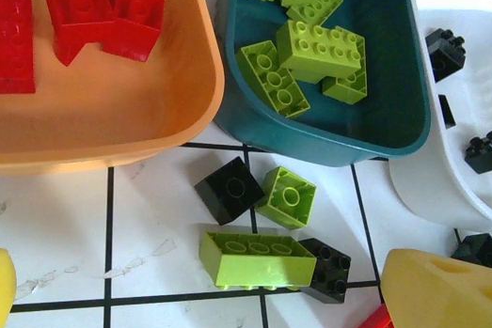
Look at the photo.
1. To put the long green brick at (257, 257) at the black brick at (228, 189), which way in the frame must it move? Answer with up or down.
up
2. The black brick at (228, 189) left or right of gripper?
right
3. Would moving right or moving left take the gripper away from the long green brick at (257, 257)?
left
